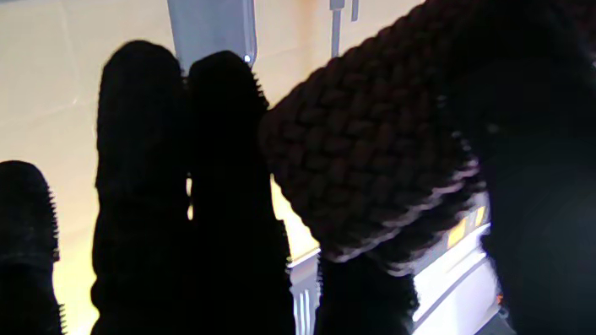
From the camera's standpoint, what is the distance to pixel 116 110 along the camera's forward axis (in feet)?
0.290

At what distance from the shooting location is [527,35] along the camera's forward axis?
7.3 cm

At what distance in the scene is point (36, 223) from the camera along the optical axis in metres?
0.109

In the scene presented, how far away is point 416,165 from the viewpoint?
0.088 m

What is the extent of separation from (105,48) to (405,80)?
301 millimetres

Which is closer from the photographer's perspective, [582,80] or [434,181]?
[582,80]

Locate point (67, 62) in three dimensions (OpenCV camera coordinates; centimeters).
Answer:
(-16.8, -7.7, 31.4)

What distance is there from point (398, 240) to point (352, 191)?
0.053 ft

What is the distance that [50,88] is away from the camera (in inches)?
12.24

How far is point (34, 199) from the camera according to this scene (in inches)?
4.38

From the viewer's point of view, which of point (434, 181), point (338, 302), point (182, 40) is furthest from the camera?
point (182, 40)

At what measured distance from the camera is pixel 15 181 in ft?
0.362

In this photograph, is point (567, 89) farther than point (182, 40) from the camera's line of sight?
No

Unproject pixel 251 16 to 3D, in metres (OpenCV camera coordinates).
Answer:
(-0.043, -0.136, 0.416)

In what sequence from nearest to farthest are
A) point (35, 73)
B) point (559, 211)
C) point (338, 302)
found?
point (559, 211), point (338, 302), point (35, 73)

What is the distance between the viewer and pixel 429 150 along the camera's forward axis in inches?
3.46

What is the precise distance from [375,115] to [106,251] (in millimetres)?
58

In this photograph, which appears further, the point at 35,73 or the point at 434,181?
the point at 35,73

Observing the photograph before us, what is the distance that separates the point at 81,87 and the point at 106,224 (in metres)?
0.278

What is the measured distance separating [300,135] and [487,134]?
0.116 ft

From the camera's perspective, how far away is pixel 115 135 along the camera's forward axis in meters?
0.089

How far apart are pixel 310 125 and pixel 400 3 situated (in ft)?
1.700

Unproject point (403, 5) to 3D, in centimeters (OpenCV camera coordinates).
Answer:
(12.0, -18.9, 56.6)
